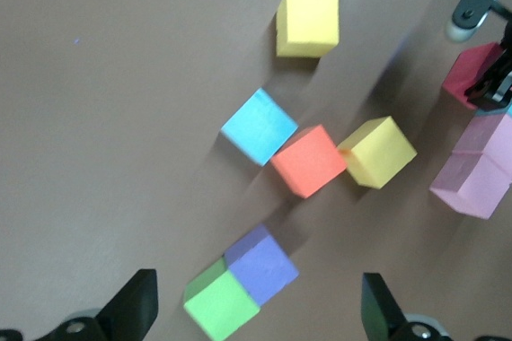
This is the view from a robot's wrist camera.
In a horizontally flipped copy of this photo, is the red block at (308, 161) to the right or left of the green cube at (220, 305)?
Left.
In image coordinates where x increases rightward, what sign, positive or negative, does the horizontal displacement from the red block at (308, 161) to the green cube at (220, 305) have?
Negative.
